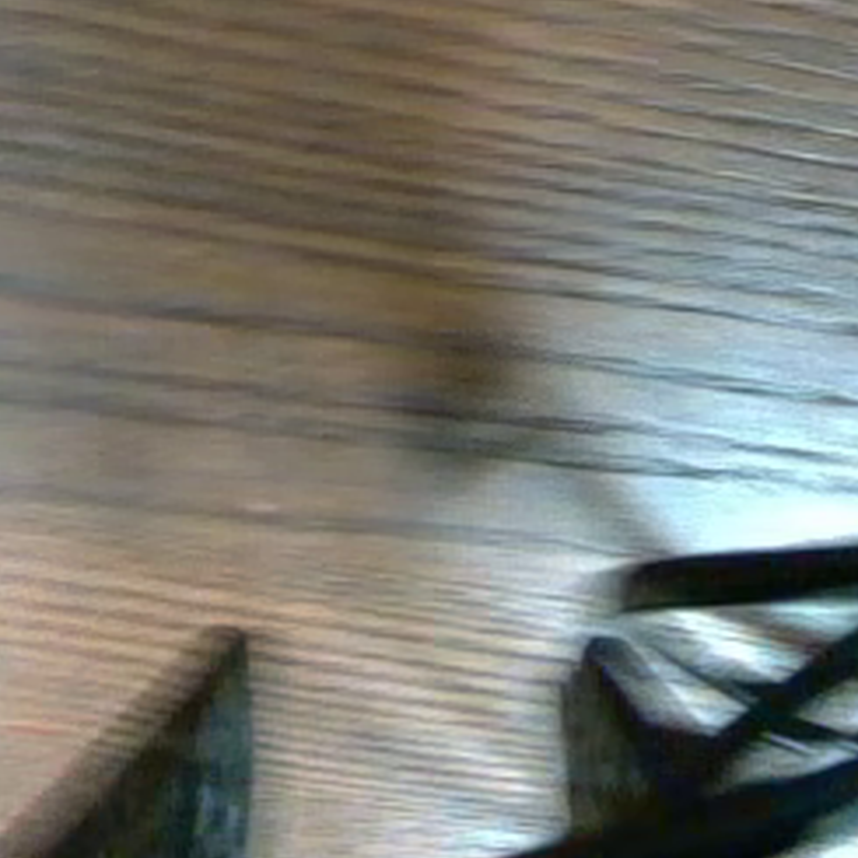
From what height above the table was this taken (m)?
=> 0.088
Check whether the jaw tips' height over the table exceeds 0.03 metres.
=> No
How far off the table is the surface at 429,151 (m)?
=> 0.000
